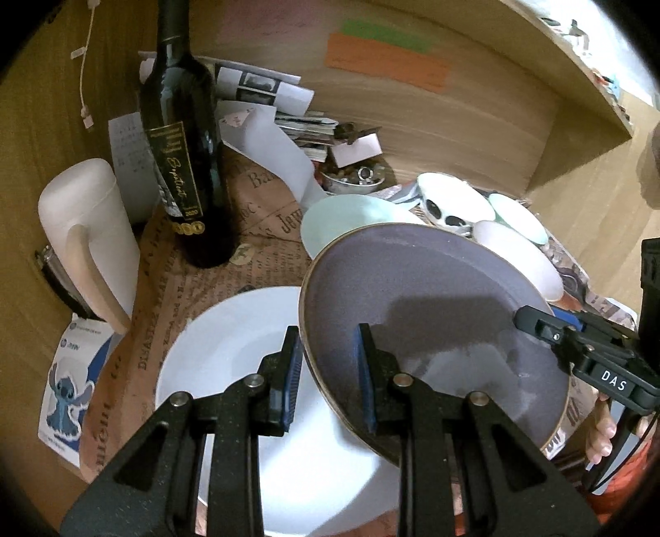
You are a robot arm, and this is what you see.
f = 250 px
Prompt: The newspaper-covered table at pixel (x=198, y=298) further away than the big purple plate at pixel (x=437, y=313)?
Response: Yep.

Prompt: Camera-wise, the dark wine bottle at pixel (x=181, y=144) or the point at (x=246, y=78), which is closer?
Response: The dark wine bottle at pixel (x=181, y=144).

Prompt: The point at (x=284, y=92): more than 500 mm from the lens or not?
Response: Nope.

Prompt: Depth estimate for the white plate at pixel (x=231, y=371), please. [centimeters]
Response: Approx. 16.7 cm.

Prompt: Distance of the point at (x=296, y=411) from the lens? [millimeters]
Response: Approx. 158 mm.

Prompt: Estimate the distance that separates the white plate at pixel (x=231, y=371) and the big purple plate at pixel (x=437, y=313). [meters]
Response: Approx. 0.152 m.

